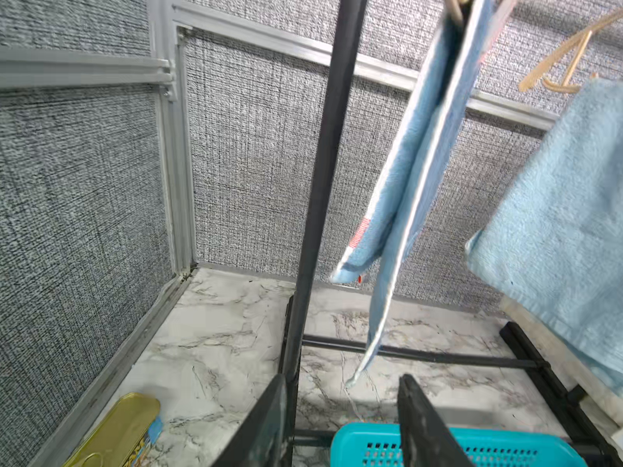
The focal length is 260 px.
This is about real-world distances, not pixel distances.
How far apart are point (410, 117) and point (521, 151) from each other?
55.5cm

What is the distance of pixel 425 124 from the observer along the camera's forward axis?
0.465ft

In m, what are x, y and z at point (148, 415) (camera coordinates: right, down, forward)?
(-0.197, 0.209, 0.339)

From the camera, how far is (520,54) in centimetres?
45.4

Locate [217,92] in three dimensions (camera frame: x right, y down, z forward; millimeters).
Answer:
(-171, -243, 509)

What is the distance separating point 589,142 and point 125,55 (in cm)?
62.6

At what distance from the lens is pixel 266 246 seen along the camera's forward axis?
26.24 inches

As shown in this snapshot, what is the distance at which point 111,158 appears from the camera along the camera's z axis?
0.420 m

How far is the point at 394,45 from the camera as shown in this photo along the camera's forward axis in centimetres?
45.8

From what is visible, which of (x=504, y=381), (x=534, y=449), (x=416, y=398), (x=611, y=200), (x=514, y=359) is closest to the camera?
(x=416, y=398)

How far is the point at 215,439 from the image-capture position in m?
0.364

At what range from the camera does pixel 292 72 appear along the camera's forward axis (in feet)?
1.597

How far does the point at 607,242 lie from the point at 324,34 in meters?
0.495

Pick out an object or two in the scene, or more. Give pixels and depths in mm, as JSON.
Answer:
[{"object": "gold tin", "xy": [118, 429], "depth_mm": 326}]

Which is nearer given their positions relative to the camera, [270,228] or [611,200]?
[611,200]

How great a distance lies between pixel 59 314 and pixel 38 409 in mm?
111

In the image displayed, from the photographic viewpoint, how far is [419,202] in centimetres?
15.7

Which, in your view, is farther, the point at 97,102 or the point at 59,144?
the point at 97,102
